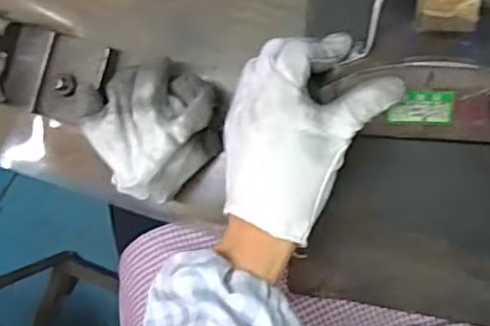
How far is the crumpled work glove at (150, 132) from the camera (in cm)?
44.3
